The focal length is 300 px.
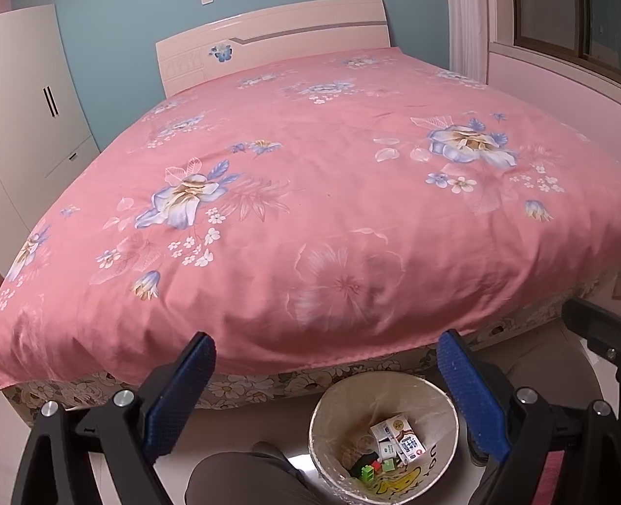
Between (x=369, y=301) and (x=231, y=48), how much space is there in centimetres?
224.1

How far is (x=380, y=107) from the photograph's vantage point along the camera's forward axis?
2.506 feet

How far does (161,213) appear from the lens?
1.737 feet

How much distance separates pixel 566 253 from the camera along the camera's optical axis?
352mm

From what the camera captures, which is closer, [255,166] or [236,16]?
[255,166]

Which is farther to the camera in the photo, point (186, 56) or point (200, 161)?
point (186, 56)

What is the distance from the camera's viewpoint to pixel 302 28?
5.798ft

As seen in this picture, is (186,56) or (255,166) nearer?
(255,166)

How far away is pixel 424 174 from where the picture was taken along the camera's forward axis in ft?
1.510

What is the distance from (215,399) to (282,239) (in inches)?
12.75

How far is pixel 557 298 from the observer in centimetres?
42.7

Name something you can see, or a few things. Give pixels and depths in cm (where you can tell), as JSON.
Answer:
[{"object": "window", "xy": [619, 18]}, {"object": "pink floral cover", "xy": [326, 204], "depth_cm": 44.4}, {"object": "round bin", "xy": [443, 406], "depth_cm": 43.8}]

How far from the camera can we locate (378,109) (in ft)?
2.464

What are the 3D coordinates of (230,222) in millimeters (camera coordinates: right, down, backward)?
(-123, -46, -448)

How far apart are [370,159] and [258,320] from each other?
35.7cm

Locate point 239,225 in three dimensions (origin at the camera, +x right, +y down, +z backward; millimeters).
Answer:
(-107, -41, -440)

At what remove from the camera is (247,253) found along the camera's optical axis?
39.7cm

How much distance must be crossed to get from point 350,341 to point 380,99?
2.480 ft
